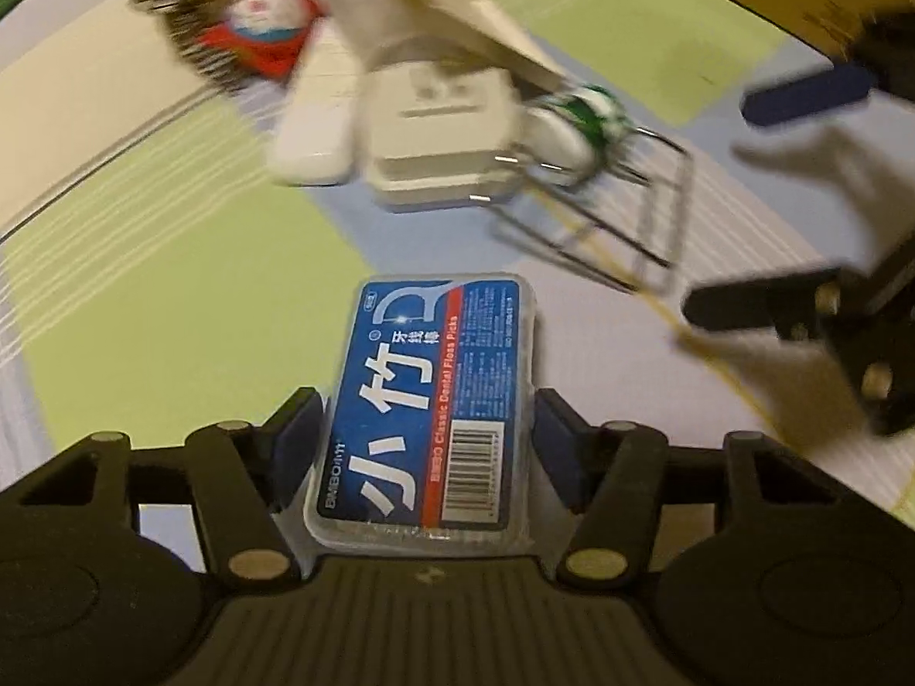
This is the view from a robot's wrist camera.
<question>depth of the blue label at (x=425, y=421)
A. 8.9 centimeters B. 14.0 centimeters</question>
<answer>B.</answer>
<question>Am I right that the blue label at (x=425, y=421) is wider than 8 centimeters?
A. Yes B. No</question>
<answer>B.</answer>
